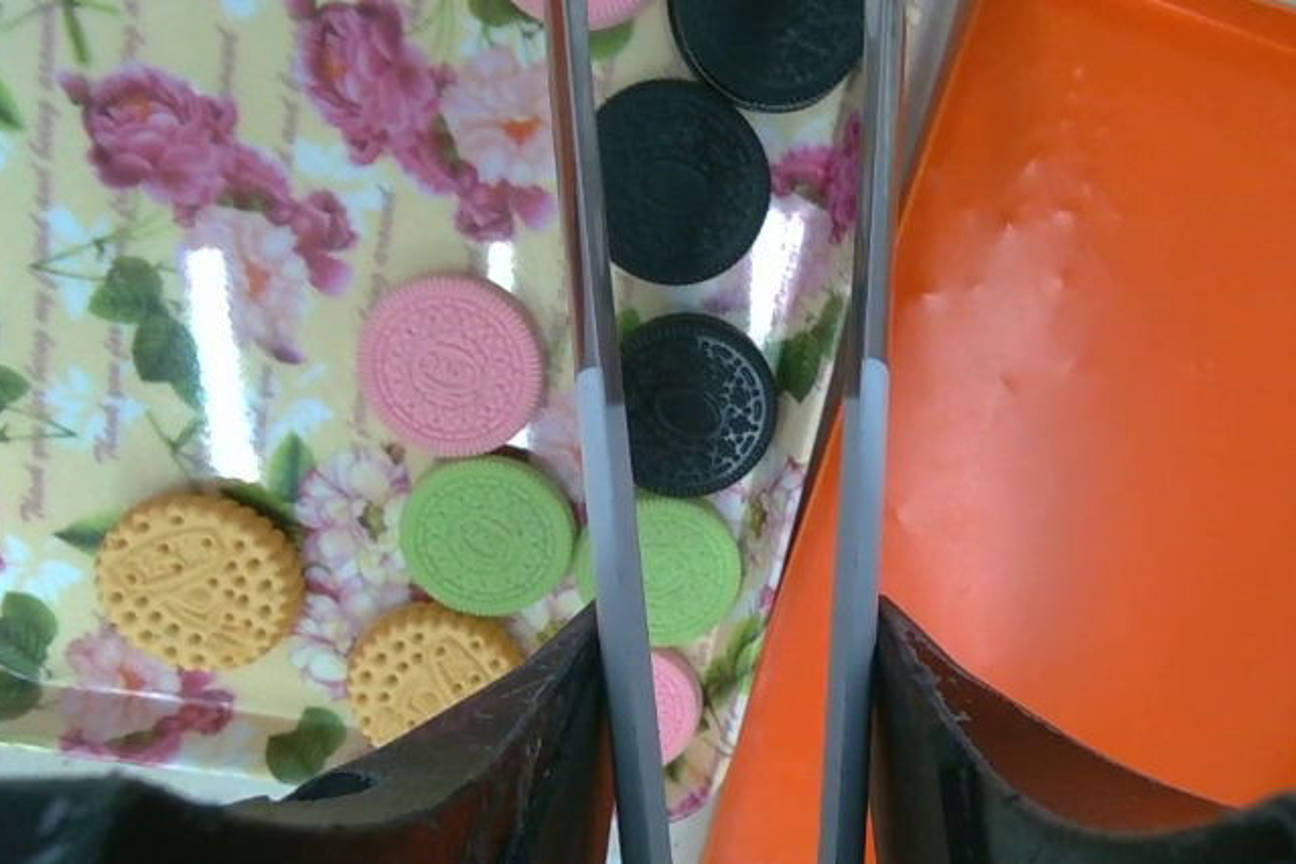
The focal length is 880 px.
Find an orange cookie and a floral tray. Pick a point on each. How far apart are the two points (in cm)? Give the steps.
Orange cookie: at (197, 566), depth ~ 21.8 cm
Floral tray: at (197, 167), depth ~ 20.0 cm
Difference in the image plane ~ 9.4 cm
Depth difference = 21.8 - 20.0 = 1.8 cm
Total distance = sqrt(difference in the image plane**2 + depth difference**2) = sqrt(9.4**2 + 1.8**2) = 9.6 cm
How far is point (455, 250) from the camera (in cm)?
21.1
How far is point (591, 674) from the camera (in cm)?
10.8
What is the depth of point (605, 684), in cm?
11.4
